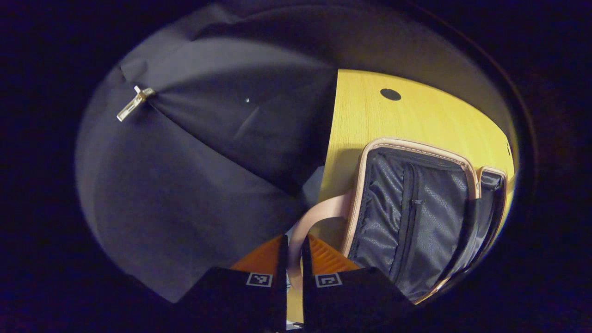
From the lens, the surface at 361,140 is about 237 mm away.
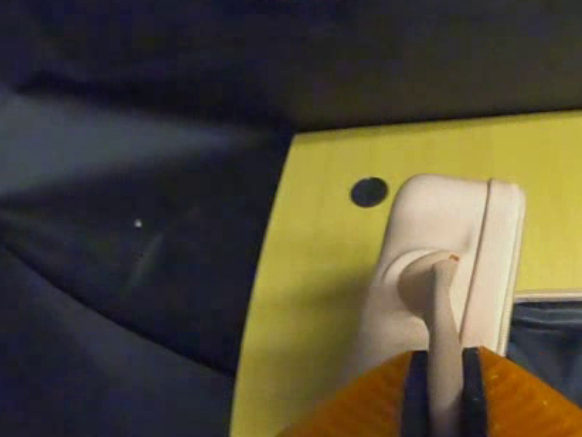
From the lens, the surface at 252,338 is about 547 mm away.
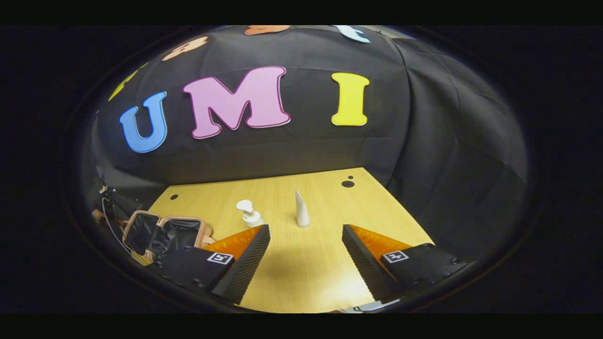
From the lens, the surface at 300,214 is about 357 mm away.
